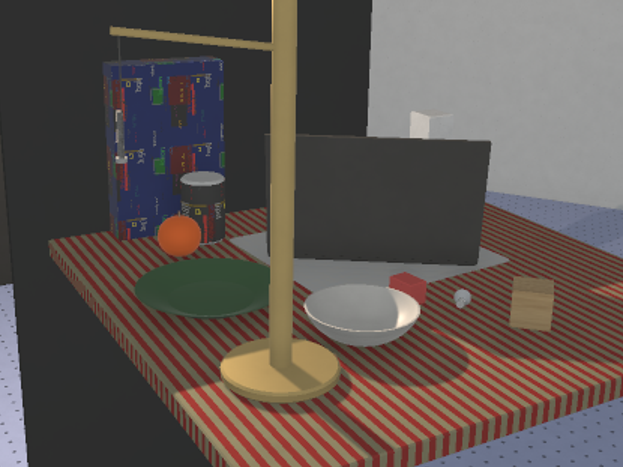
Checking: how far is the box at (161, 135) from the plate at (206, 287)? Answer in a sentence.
As the crow flies, the box at (161, 135) to the plate at (206, 287) is 1.0 ft.
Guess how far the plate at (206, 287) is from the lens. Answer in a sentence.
The plate at (206, 287) lies at roughly 4.3 ft from the camera.
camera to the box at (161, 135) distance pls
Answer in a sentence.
From the lens, the box at (161, 135) is about 4.8 ft away.
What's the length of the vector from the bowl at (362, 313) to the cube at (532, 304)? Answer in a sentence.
In the real scene, the bowl at (362, 313) and the cube at (532, 304) are separated by 0.7 ft, point to point.
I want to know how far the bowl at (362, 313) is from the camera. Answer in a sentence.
The bowl at (362, 313) appears at a camera distance of 4.0 ft.
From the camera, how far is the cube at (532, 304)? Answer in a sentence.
The distance from the camera to the cube at (532, 304) is 3.9 ft.
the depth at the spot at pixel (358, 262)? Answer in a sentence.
The distance between the lens and the spot at pixel (358, 262) is 4.7 ft.
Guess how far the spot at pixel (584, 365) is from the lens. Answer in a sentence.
In camera coordinates, the spot at pixel (584, 365) has a depth of 3.6 ft.
